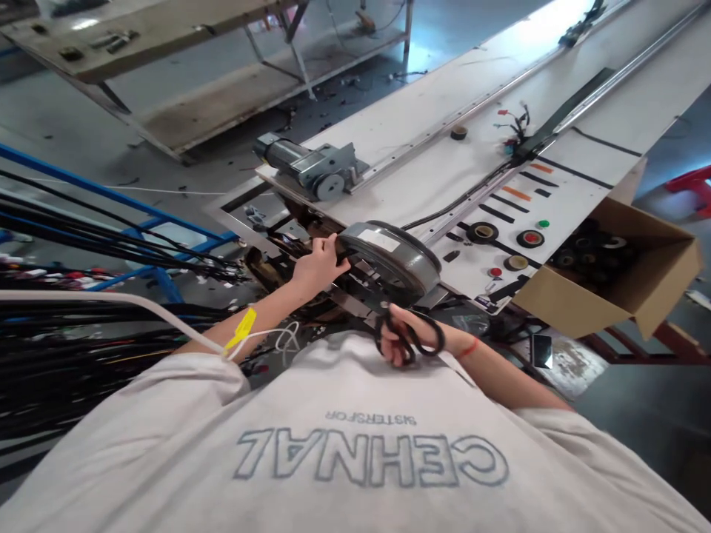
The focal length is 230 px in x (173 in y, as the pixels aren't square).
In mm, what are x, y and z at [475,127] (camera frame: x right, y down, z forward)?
(368, -562, 667)

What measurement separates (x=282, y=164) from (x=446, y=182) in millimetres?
437

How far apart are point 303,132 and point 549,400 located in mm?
2569

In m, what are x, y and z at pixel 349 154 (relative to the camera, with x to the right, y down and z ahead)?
(-0.012, -0.371, 0.585)

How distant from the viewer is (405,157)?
2.156 ft

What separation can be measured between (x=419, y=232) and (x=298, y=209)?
0.47m

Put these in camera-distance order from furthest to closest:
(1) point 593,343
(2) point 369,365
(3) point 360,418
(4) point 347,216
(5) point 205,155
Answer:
(5) point 205,155 > (1) point 593,343 > (4) point 347,216 > (2) point 369,365 > (3) point 360,418

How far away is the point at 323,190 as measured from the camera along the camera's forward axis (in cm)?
56.0

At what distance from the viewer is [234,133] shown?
1921 mm

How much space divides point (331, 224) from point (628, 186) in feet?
3.88

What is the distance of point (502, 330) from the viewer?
1342 mm

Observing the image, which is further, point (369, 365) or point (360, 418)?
point (369, 365)

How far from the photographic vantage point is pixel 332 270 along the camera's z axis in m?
0.42

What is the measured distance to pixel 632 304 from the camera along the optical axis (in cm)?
76.6

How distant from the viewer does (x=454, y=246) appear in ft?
1.81

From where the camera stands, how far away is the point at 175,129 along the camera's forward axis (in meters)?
1.73

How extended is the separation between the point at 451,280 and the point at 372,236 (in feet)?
0.87

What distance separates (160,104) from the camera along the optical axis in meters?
1.74

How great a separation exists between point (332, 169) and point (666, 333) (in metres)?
1.41

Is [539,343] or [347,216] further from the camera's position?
[539,343]

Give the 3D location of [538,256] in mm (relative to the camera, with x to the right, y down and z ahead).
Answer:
(455, -34, 529)

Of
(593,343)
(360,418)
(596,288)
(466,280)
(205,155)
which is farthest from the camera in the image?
(205,155)

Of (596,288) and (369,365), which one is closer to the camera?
(369,365)
